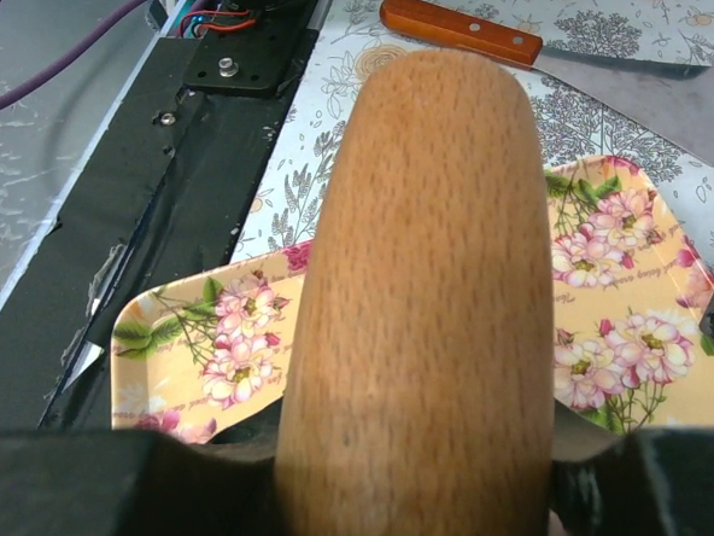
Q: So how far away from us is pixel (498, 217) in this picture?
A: Maybe 62 mm.
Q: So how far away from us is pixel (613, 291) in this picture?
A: Roughly 253 mm from the viewpoint.
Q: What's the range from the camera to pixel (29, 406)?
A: Pixel (29, 406) sits about 290 mm away.
